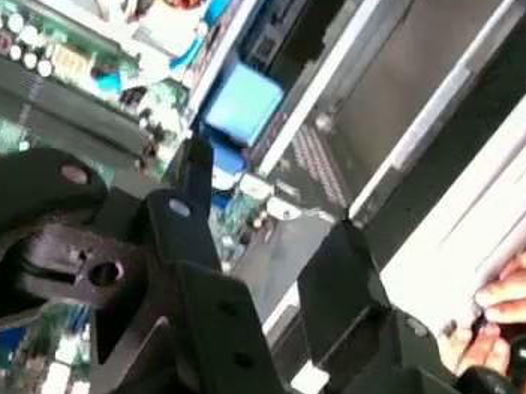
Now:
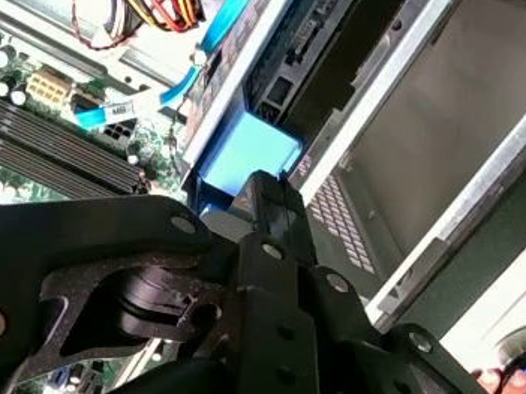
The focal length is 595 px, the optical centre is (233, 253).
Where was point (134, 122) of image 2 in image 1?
[144, 89]
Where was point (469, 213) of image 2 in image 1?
[417, 143]
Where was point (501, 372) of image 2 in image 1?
[475, 324]
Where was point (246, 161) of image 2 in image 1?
[238, 106]
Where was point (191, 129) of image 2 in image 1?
[195, 83]
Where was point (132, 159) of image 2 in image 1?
[142, 123]
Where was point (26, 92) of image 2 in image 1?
[51, 63]
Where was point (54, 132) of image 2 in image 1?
[75, 100]
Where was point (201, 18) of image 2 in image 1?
out of view
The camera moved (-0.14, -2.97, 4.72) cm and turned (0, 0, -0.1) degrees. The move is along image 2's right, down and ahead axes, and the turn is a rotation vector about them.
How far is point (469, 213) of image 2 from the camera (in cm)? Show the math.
Match in image 1: (417, 143)
Lens distortion: small
Without the rotation = (417, 143) rotated by (0, 0, 0.1) degrees = (417, 143)
Disparity in y = 143 - 213 = -70 px
Pixels from centre = 143 - 253 = -110 px
Depth = (focal length * move down - pixels from centre * move ahead) / disparity = (595 * (-2.97) - (-110) * 4.72) / (-70) = (-1767.15 - (-519.2)) / (-70) = -1247.95 / (-70) = 17.8 cm
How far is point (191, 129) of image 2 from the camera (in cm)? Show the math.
Match in image 1: (195, 83)
Lens distortion: small
Without the rotation = (195, 83) rotated by (0, 0, 0.1) degrees = (195, 83)
Disparity in y = 83 - 129 = -46 px
Pixels from centre = 83 - 253 = -170 px
Depth = (focal length * move down - pixels from centre * move ahead) / disparity = (595 * (-2.97) - (-170) * 4.72) / (-46) = (-1767.15 - (-802.4)) / (-46) = -964.75 / (-46) = 21.0 cm
